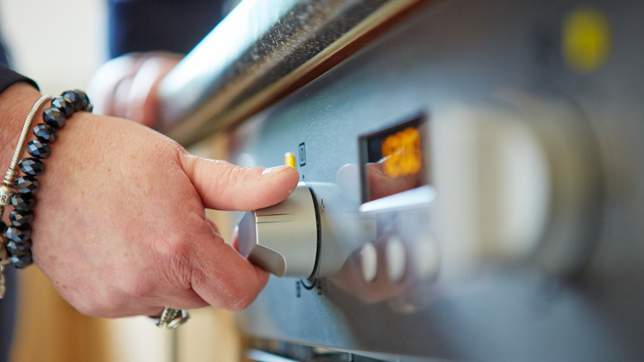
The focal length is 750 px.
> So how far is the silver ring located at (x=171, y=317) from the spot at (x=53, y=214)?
Approx. 4.0 inches.
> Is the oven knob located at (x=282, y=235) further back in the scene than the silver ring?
No.
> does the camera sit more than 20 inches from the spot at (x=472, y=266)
No.
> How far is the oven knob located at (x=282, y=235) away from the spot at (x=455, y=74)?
Approx. 5.0 inches.
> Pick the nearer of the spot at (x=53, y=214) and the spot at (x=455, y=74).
The spot at (x=455, y=74).
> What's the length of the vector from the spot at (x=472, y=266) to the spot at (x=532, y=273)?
Approx. 0.8 inches.
